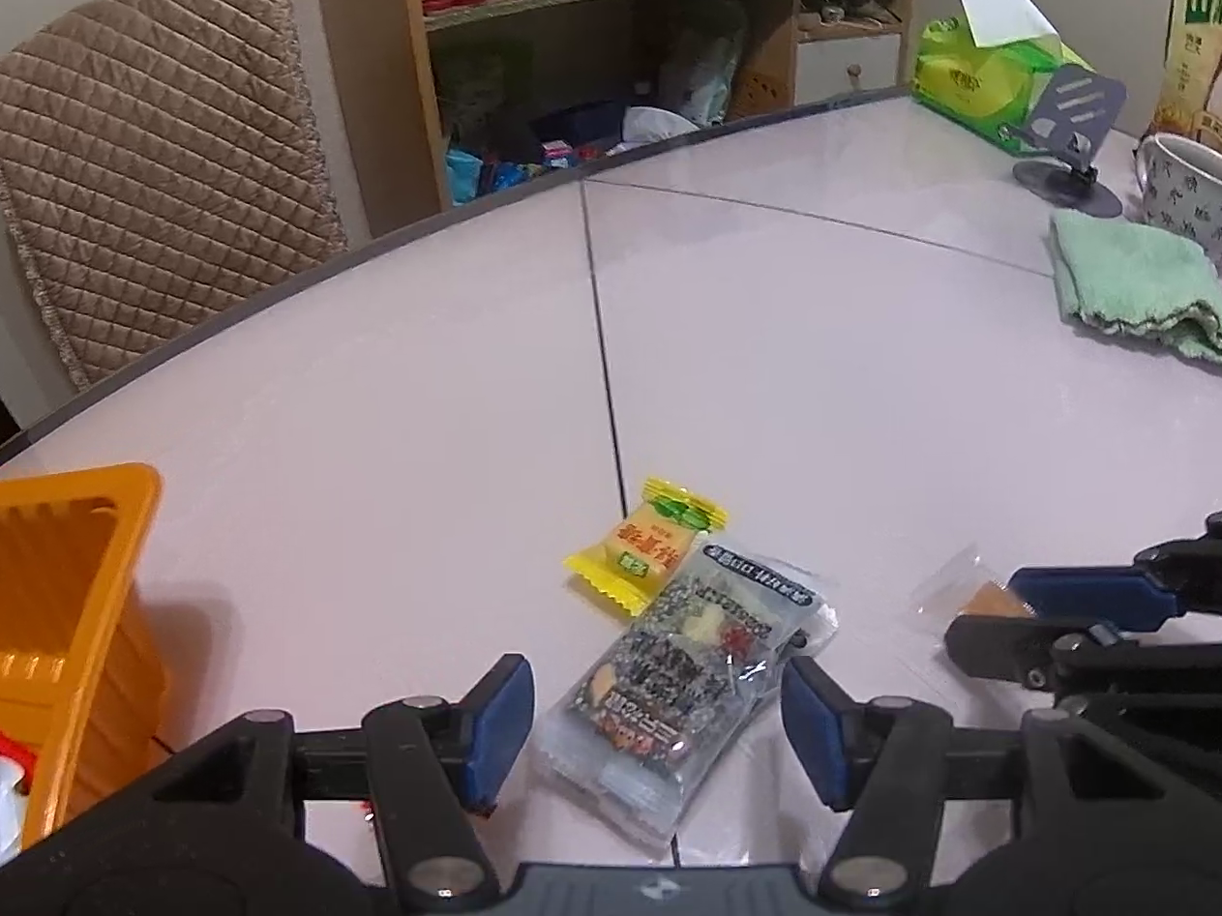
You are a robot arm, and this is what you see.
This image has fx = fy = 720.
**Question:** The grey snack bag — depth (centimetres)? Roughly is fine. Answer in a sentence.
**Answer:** It's roughly 17 cm from the lens.

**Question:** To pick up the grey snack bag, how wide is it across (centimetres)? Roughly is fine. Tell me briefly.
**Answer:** Just about 4 cm.

